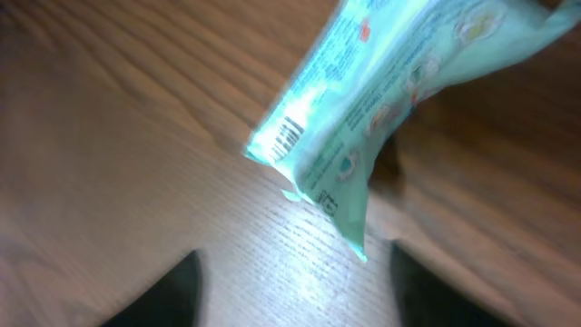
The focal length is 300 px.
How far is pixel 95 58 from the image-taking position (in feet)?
0.705

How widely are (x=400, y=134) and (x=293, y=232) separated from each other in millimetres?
79

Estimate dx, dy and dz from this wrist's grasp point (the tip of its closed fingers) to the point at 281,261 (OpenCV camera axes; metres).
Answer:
(-0.003, 0.024, 0.081)

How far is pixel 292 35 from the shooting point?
0.155 meters

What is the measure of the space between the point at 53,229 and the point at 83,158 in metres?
0.087

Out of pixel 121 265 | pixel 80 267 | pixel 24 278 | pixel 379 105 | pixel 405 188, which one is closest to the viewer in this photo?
pixel 379 105

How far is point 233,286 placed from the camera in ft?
0.633

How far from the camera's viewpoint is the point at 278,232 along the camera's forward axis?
17.5 centimetres

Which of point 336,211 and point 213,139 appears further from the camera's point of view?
point 213,139

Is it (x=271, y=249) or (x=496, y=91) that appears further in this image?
(x=271, y=249)

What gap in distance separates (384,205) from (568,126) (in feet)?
0.261

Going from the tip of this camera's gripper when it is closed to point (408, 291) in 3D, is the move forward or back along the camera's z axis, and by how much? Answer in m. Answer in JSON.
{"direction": "back", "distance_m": 0.023}

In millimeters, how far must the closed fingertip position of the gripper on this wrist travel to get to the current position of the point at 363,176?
53

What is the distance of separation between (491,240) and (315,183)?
8.6 centimetres

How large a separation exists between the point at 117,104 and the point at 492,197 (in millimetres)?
237

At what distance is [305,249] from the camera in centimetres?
16.9

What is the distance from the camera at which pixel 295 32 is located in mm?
154

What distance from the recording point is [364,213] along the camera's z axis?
131mm

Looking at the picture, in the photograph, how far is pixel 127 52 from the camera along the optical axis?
0.663ft

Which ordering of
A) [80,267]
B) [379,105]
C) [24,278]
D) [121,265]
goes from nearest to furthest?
[379,105] → [121,265] → [80,267] → [24,278]

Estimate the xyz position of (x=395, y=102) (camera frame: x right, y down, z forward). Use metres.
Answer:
(0.042, -0.024, 0.116)

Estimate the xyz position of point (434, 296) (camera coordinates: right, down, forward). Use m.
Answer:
(0.031, 0.028, 0.061)

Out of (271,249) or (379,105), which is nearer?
(379,105)

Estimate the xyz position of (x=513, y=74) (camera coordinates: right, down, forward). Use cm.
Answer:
(9.4, -3.7, 12.1)

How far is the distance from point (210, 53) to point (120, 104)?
3.36 inches

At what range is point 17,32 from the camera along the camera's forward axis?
9.71 inches

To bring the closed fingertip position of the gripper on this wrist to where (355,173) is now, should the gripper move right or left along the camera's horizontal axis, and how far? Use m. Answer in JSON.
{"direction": "right", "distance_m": 0.028}
